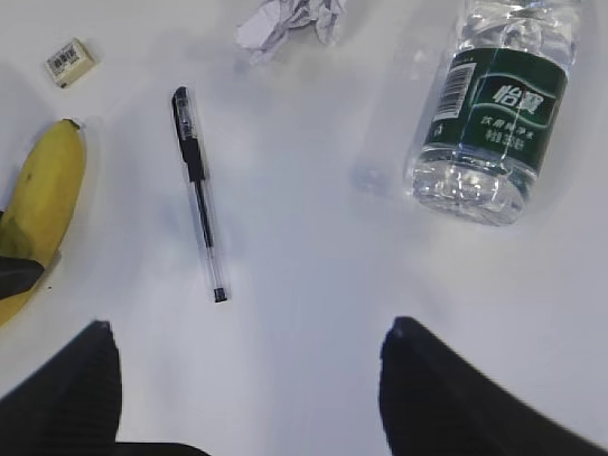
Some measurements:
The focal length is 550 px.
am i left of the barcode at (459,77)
Yes
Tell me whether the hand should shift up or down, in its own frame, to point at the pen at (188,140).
down
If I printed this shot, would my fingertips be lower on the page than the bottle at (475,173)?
Yes
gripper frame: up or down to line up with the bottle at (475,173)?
down
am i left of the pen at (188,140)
No
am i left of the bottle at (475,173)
Yes
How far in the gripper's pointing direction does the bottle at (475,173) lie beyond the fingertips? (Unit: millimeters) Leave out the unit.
161
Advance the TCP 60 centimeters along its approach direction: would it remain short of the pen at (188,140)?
No
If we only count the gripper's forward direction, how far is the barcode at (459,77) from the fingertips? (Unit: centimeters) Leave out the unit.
19.8
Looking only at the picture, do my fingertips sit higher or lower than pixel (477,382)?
Higher
